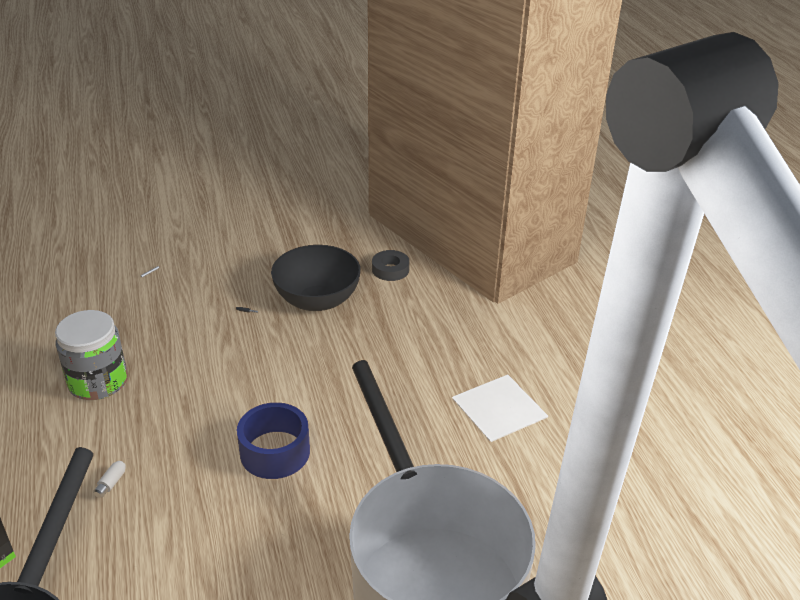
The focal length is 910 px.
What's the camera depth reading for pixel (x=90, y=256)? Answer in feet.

5.2 ft

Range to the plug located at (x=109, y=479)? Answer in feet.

3.8 ft

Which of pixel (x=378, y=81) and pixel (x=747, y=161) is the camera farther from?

Pixel (x=378, y=81)

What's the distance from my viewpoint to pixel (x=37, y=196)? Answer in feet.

5.6 ft

